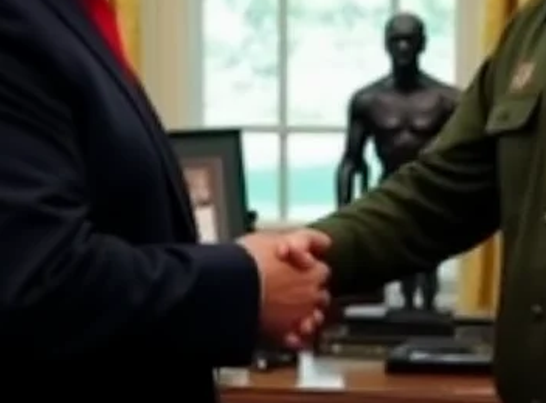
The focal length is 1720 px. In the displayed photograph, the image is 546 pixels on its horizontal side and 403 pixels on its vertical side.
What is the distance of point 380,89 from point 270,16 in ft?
3.92

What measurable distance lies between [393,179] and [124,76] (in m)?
0.52

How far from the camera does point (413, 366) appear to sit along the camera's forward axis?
130 inches

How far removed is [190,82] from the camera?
502 cm

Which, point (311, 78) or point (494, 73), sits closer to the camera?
point (494, 73)

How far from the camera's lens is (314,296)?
1.77 meters

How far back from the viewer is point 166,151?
1694 millimetres

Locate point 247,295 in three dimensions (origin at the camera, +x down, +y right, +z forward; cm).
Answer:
(9, -2, 163)

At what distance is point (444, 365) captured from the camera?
3.27 m

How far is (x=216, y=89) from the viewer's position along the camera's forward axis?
199 inches

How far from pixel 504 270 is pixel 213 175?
6.36ft

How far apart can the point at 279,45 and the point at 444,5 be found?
1.62 feet

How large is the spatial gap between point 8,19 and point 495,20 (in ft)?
10.2

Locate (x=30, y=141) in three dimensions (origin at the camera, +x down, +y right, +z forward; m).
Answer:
(-0.05, -0.21, 1.50)

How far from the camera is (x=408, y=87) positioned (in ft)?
12.7

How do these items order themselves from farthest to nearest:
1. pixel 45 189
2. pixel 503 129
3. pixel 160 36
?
pixel 160 36 > pixel 503 129 > pixel 45 189

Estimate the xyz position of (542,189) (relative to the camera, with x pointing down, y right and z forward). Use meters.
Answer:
(-0.01, 0.26, 1.67)

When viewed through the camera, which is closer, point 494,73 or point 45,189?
point 45,189

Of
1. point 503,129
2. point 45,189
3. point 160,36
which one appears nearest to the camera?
point 45,189

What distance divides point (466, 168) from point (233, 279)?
0.49 m

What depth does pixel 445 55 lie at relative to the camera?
496 cm

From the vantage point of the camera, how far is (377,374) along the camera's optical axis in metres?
3.29

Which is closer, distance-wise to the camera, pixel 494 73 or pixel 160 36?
pixel 494 73
